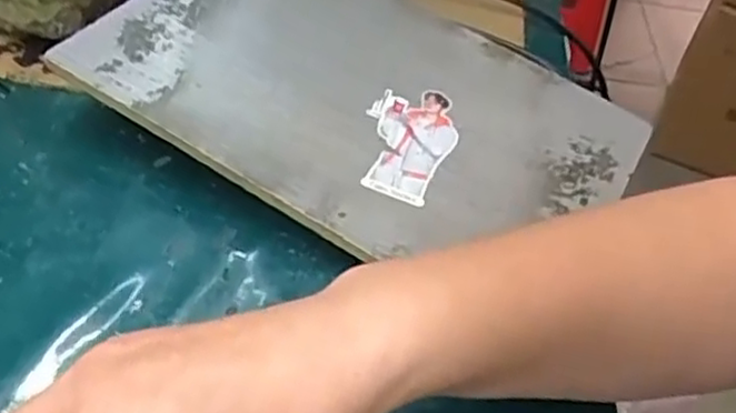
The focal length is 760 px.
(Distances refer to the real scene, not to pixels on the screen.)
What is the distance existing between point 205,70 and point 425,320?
0.240m

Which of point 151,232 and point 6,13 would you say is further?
point 6,13

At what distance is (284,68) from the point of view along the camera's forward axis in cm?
44.2

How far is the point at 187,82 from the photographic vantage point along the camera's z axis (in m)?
0.417

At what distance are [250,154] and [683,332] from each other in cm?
21.8

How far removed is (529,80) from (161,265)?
0.252 metres

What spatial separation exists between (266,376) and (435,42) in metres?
0.307

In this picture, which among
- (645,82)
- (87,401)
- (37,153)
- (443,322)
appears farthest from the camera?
(645,82)

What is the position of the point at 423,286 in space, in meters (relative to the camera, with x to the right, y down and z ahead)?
(0.018, 0.027, 0.255)

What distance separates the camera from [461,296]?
253mm

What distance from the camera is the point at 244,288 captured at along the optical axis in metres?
0.371

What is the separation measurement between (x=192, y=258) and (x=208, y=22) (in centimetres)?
15.4

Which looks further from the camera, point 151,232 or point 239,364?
point 151,232

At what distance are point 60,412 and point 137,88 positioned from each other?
0.226 meters

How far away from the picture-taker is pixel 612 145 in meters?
0.452

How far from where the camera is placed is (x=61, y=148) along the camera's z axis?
426 mm

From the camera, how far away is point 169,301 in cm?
36.2

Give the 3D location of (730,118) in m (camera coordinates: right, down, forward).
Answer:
(0.723, -0.176, 1.527)

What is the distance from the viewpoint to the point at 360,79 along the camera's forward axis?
0.448m

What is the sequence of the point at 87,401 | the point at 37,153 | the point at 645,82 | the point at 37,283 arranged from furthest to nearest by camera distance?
the point at 645,82, the point at 37,153, the point at 37,283, the point at 87,401

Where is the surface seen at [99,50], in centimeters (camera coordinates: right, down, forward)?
(-14.9, -8.7, 41.7)

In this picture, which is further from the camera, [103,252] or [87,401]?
[103,252]

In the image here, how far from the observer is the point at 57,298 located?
0.359 m
